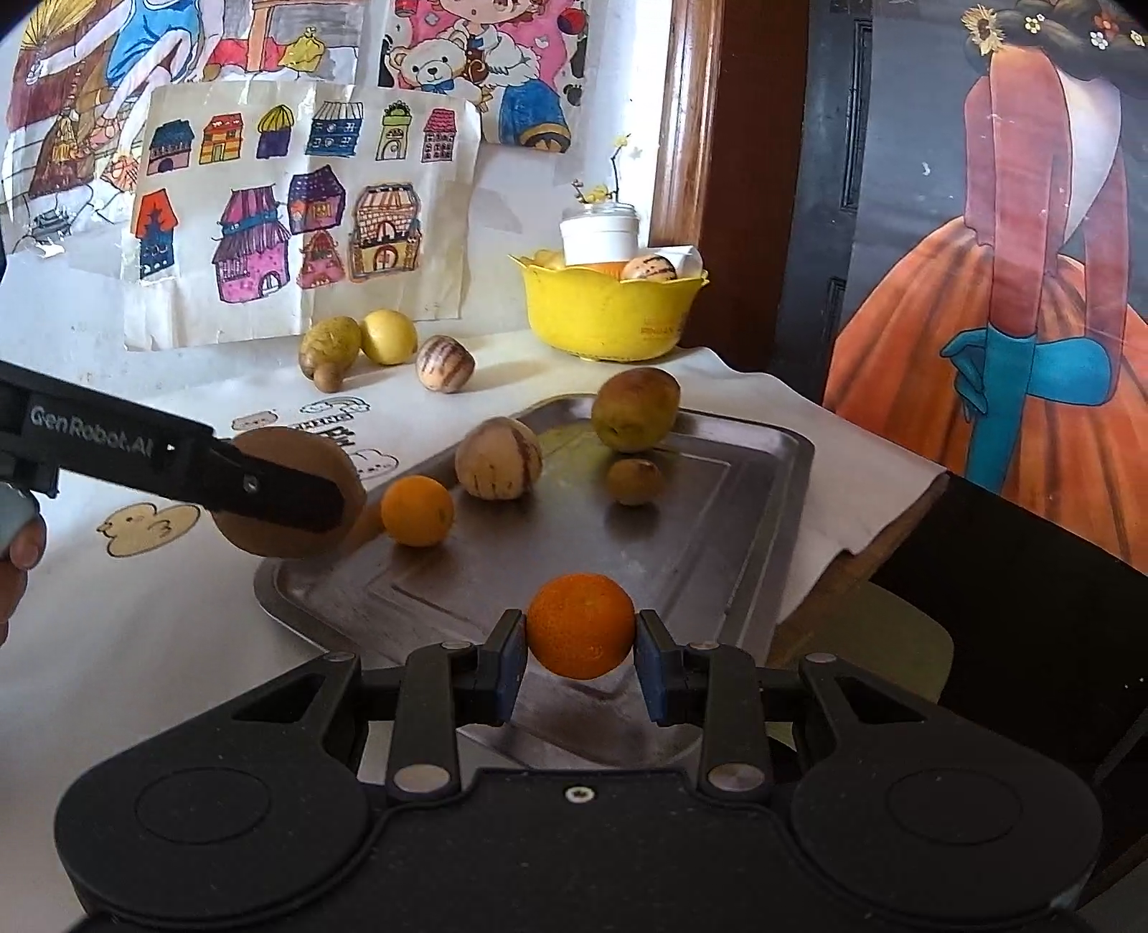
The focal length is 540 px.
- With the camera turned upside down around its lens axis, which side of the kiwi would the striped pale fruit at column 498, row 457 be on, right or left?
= left
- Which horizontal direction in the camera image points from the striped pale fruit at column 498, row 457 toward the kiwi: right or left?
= left
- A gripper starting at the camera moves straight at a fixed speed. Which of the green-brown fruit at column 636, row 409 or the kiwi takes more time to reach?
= the green-brown fruit
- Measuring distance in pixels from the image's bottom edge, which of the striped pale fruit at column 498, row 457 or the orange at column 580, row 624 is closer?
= the orange
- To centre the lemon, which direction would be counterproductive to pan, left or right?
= right
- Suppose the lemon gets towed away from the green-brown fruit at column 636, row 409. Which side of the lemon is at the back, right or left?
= right
